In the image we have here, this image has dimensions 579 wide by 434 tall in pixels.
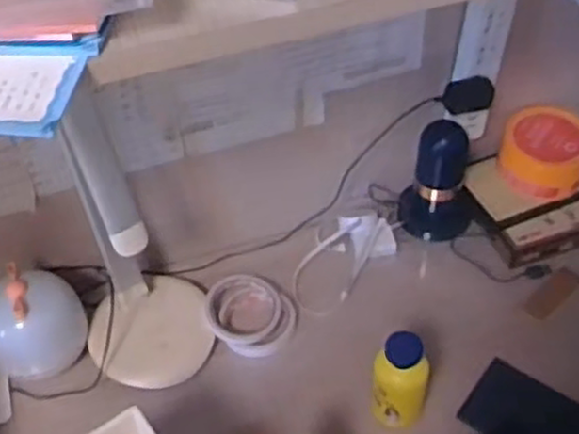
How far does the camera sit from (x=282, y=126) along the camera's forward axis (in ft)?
2.810

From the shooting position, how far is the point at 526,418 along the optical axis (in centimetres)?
78.2

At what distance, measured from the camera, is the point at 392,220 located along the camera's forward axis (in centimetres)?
96.9

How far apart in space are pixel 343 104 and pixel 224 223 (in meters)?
0.204

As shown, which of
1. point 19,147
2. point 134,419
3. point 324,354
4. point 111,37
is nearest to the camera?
point 111,37

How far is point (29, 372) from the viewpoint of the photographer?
0.845m

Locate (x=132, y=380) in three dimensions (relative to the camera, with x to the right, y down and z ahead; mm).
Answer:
(-179, 186, 833)

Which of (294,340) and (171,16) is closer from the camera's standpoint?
(171,16)

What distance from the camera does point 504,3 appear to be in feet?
2.596

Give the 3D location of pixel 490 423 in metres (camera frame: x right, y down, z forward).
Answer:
(0.215, 0.220, 0.786)

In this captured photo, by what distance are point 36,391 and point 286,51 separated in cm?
47.7

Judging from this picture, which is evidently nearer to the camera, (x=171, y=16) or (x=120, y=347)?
(x=171, y=16)

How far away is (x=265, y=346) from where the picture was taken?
861mm

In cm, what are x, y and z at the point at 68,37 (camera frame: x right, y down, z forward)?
(-12.3, -10.0, 40.8)

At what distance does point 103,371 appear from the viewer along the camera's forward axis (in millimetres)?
830

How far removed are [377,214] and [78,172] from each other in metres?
0.418

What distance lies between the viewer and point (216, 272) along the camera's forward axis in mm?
936

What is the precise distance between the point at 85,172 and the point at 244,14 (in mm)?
309

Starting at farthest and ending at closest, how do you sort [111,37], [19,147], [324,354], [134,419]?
[324,354]
[19,147]
[134,419]
[111,37]

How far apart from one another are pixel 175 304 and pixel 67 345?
13.0 centimetres

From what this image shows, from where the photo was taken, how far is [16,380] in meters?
0.839

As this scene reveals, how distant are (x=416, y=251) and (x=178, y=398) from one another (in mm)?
356

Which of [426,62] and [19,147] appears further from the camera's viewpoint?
[426,62]
